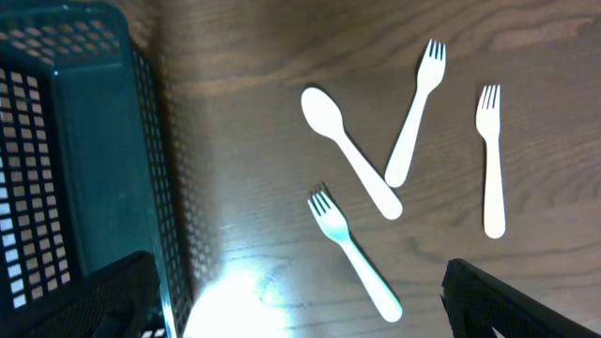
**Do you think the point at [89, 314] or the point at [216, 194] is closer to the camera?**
the point at [89, 314]

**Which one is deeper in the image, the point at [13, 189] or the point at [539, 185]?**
the point at [539, 185]

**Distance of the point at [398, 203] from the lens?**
about 12.4 inches

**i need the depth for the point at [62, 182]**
about 11.6 inches

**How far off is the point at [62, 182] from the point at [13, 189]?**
about 1.9 inches

